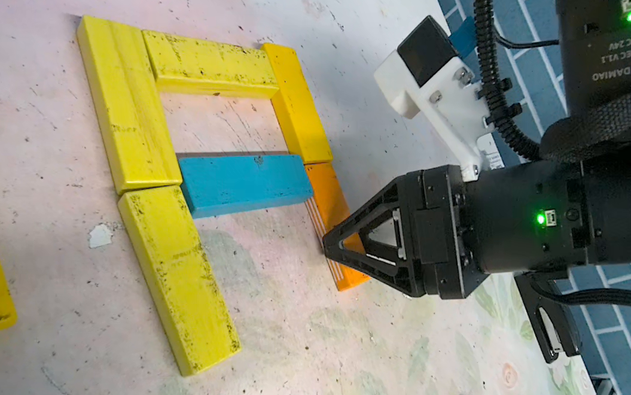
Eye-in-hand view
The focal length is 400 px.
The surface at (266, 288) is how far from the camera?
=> 24.8 centimetres
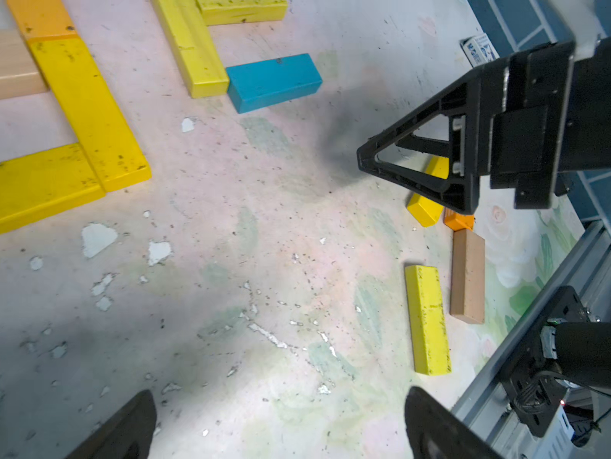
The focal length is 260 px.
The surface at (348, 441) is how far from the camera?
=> 18.6 centimetres
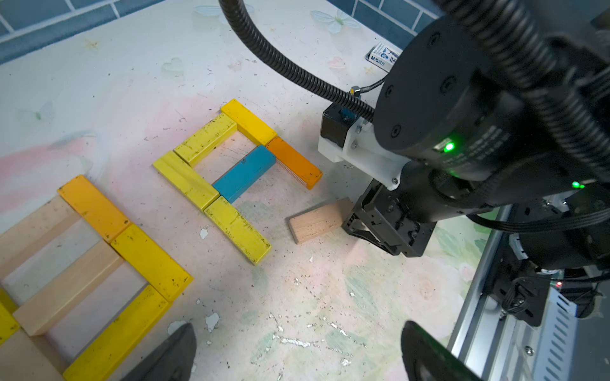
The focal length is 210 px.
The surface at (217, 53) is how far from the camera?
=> 38.3 centimetres
